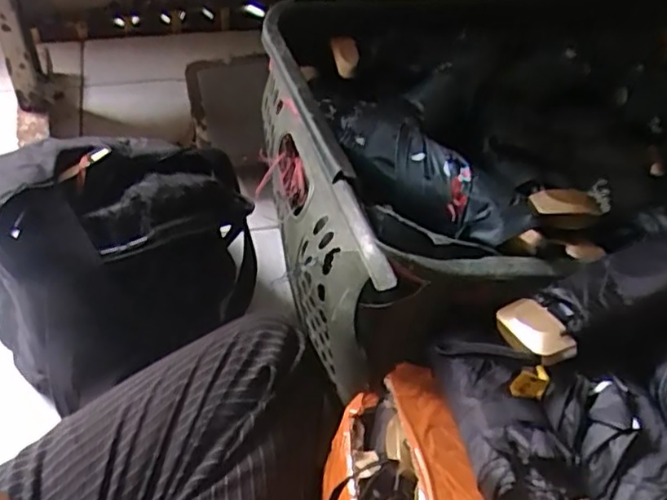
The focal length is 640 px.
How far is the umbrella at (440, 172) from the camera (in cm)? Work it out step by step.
Opposite edges: (320, 98), (507, 241)
Real size: about 16.9 cm
Size in pixels = sqrt((507 - 320)^2 + (241 - 98)^2) = 235 px
Distance from the camera = focal length * real size / size in pixels = 640 * 16.9 / 235 = 46.0 cm
